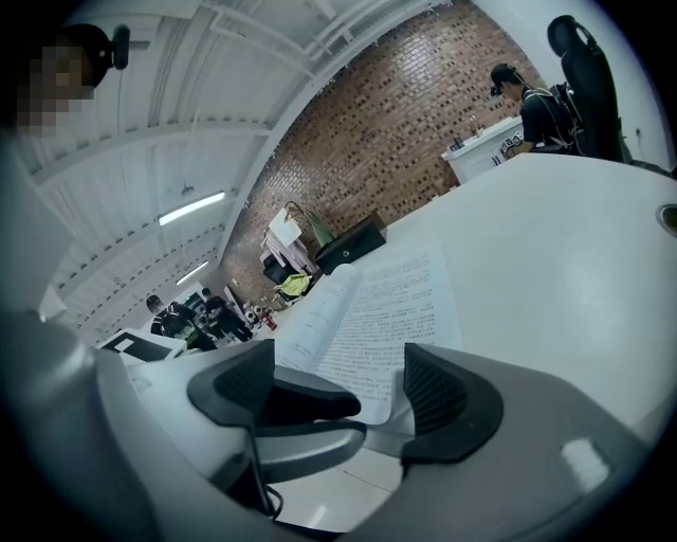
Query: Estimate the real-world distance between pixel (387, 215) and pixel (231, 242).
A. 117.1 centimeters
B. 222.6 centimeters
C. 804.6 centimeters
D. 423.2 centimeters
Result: D
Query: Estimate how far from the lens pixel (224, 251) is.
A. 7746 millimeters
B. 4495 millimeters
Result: B
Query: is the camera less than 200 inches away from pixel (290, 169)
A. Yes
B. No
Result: A
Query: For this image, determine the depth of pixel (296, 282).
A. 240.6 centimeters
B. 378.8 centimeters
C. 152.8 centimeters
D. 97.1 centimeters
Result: A
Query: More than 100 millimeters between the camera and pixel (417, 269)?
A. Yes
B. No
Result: A
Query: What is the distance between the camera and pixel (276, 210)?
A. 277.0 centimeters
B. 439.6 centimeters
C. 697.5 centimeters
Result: A
